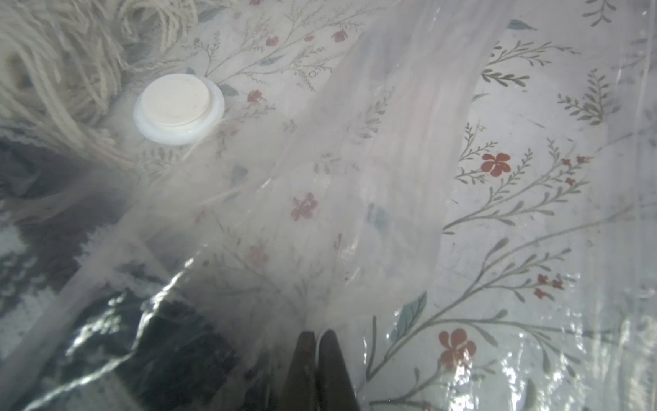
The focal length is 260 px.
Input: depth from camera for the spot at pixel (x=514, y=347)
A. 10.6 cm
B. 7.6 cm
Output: A. 10.6 cm
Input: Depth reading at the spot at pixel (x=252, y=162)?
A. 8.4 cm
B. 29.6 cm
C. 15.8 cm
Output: C. 15.8 cm
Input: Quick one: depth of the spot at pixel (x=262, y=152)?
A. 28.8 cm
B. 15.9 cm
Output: B. 15.9 cm
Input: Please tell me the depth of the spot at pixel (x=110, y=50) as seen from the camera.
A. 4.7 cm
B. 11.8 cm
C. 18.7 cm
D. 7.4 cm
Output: C. 18.7 cm
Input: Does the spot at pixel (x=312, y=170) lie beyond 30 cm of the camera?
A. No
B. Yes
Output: A. No
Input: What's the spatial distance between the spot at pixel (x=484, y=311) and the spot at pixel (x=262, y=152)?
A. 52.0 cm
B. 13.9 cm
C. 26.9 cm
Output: B. 13.9 cm
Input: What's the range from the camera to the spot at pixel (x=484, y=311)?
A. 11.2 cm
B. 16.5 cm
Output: A. 11.2 cm
